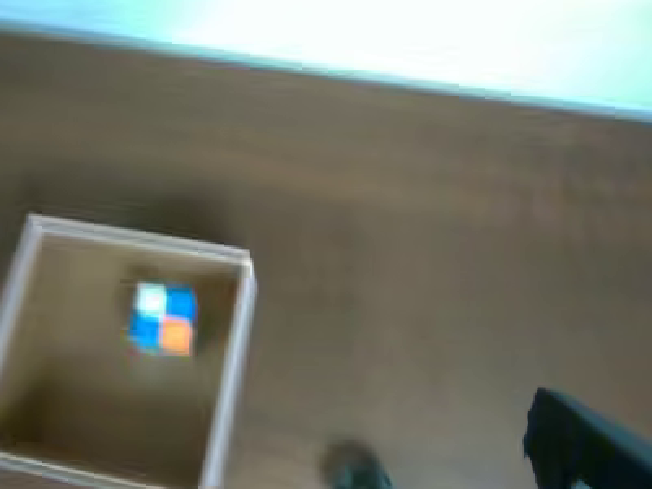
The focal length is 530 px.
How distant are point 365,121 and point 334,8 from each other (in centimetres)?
12.3

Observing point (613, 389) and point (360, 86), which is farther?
point (360, 86)

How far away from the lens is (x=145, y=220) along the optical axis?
526mm

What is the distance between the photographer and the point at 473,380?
510 millimetres

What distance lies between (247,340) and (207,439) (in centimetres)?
9.6

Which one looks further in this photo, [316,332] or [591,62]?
[591,62]

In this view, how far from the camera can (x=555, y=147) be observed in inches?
23.32

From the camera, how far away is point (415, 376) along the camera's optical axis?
1.659 ft

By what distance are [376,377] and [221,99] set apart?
13.19 inches

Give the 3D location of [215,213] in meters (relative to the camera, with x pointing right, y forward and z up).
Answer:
(-0.115, 0.535, 0.032)

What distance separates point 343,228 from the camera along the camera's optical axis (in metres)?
0.54

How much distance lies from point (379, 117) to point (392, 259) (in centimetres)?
15.9

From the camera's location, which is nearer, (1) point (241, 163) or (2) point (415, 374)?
(2) point (415, 374)

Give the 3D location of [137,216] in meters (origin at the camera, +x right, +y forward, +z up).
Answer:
(-0.196, 0.526, 0.029)

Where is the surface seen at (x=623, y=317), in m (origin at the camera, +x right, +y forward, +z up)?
(0.275, 0.542, -0.068)

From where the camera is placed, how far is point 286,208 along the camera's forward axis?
544 mm

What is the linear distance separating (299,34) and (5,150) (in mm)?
346

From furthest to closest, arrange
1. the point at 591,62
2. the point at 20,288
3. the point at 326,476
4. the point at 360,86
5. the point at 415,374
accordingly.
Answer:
the point at 360,86 > the point at 591,62 > the point at 415,374 > the point at 326,476 > the point at 20,288

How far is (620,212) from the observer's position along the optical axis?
1.888 ft

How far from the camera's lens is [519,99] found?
606 millimetres

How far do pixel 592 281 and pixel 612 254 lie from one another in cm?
3.7

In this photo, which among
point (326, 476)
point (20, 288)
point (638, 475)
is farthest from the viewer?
point (326, 476)

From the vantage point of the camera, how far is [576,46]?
0.52 m
